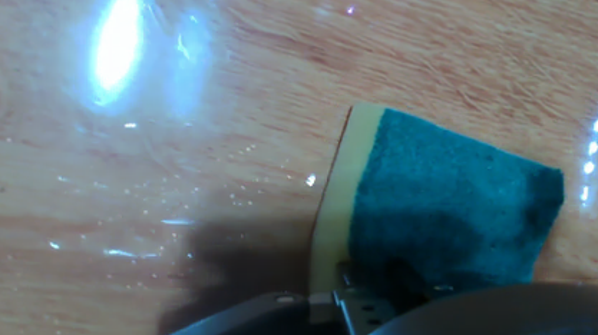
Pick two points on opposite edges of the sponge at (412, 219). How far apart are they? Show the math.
True size ≈ 7.9 cm
Edges: (324, 191), (536, 259)
Apparent size = √((536 − 324)² + (259 − 191)²) = 223 px
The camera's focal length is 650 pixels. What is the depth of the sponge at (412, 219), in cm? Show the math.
Depth = focal length × true size / apparent size = 650 × 7.9 / 223 = 23.0 cm
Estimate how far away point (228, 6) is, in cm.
23.5
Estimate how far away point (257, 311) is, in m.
0.13
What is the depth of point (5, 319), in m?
0.22
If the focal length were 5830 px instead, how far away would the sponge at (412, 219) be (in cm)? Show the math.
Depth = focal length × true size / apparent size = 5830 × 7.9 / 223 = 206.5 cm
